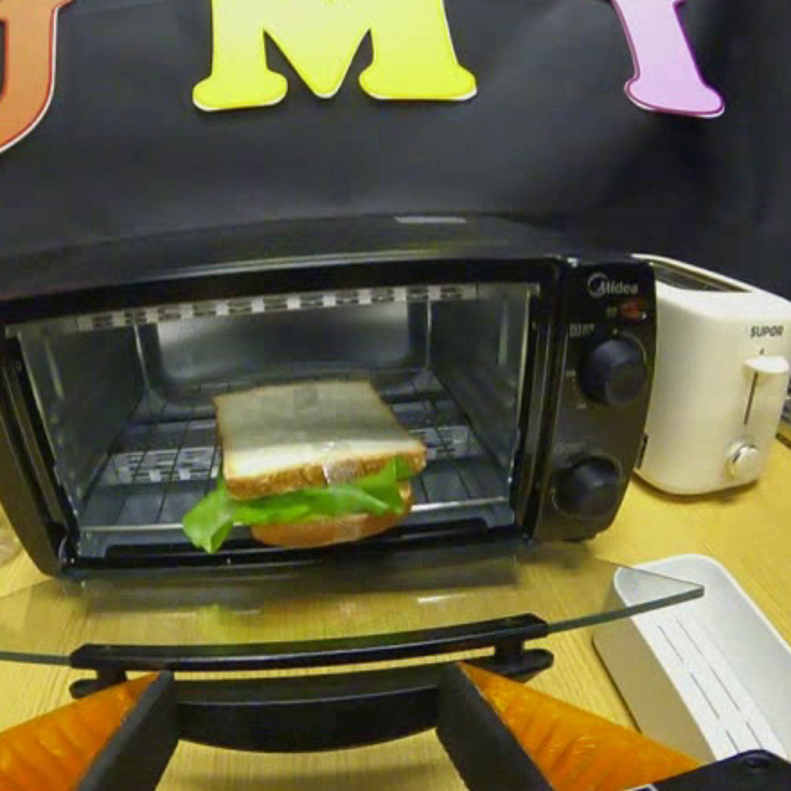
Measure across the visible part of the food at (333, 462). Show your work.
Real span: about 9.2 cm
Edge pixels: (222, 468), (425, 458)
Span in pixels = sqrt((425 - 222)^2 + (468 - 458)^2) = 203 px
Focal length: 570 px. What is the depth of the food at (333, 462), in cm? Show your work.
Depth = focal length * real span / span in pixels = 570 * 9.2 / 203 = 25.8 cm
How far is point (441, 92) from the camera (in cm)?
53.8
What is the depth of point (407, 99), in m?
0.544
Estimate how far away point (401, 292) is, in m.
0.222
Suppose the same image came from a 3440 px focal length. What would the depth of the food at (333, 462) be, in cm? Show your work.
Depth = focal length * real span / span in pixels = 3440 * 9.2 / 203 = 155.9 cm
